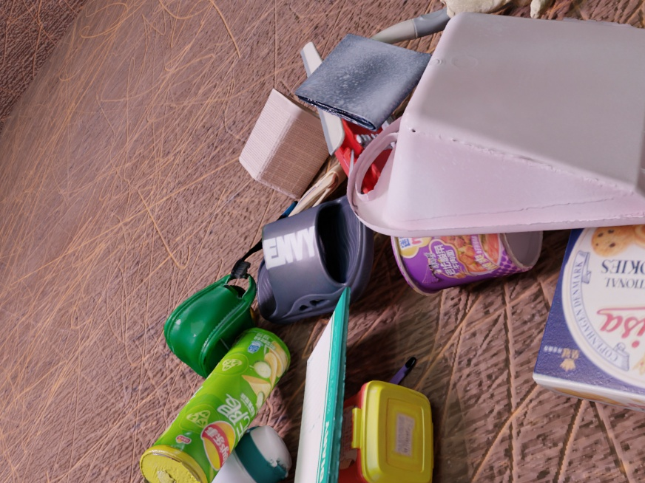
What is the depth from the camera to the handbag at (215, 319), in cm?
83.0
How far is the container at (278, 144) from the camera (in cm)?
91.1
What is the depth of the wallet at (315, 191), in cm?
82.3
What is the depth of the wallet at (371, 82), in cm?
69.4
